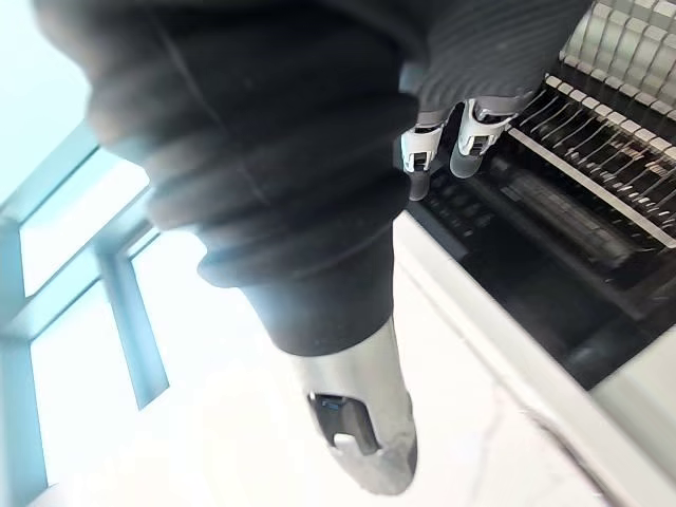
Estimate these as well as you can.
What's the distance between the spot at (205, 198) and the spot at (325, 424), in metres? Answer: About 0.056 metres.
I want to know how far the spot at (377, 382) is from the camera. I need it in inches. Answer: Estimated at 2.9 inches.
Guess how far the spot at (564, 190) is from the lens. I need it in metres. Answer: I'd estimate 0.468 metres.
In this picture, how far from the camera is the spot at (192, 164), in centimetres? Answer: Around 5.0 centimetres.
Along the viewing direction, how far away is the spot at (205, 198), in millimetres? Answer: The camera is 52 millimetres from the spot at (205, 198).
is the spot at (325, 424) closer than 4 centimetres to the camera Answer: nope
